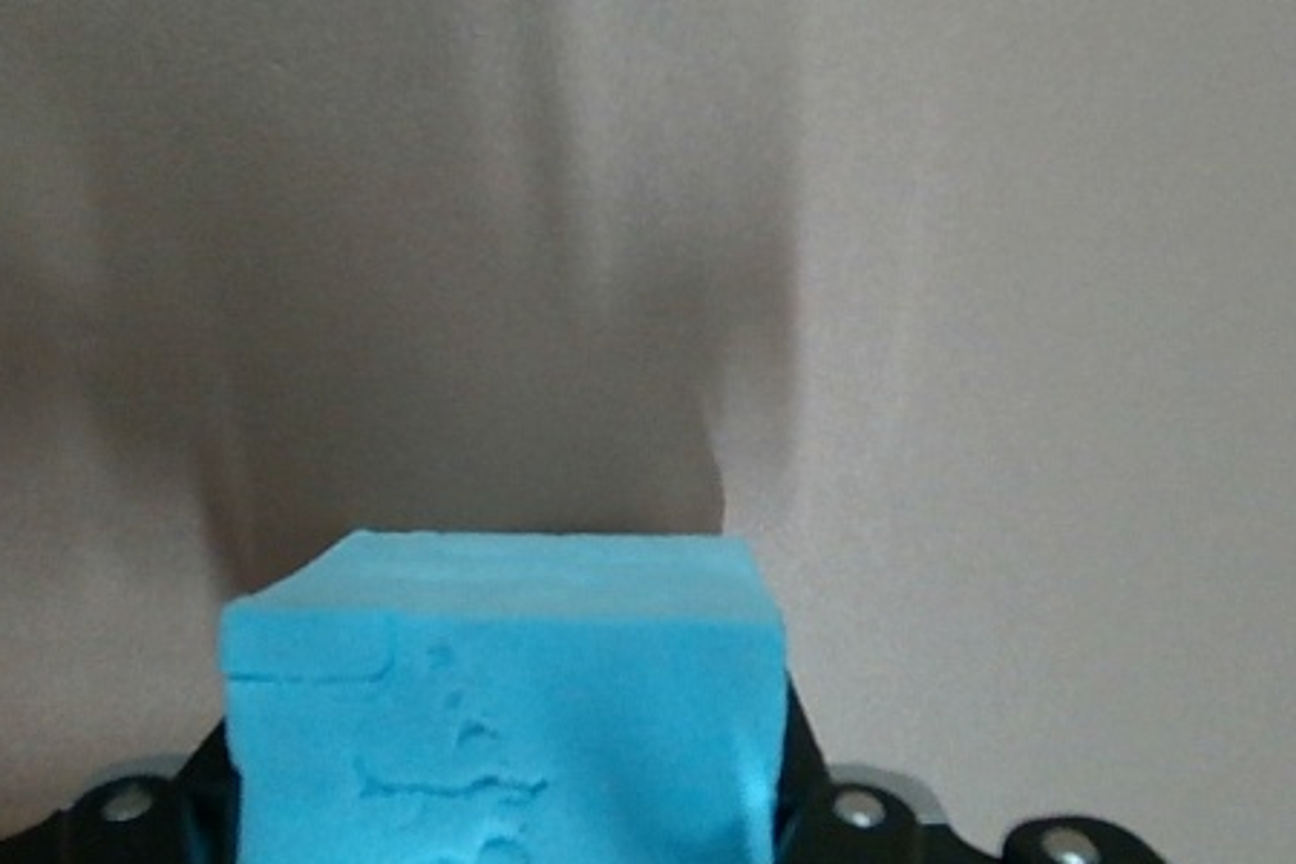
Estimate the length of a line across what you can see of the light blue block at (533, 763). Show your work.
Actual size ≈ 5.8 cm
Endpoints: (237, 763), (779, 763)
Size in pixels = 779 - 237 = 542 px
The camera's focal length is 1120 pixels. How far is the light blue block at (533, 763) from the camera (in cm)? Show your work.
Distance from the camera = focal length × actual size / size in pixels = 1120 × 5.8 / 542 = 12.0 cm
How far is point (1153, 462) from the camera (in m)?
0.188
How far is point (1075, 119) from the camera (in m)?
0.171
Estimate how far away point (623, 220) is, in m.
0.166
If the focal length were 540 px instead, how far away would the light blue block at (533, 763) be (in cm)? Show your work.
Distance from the camera = focal length × actual size / size in pixels = 540 × 5.8 / 542 = 5.8 cm
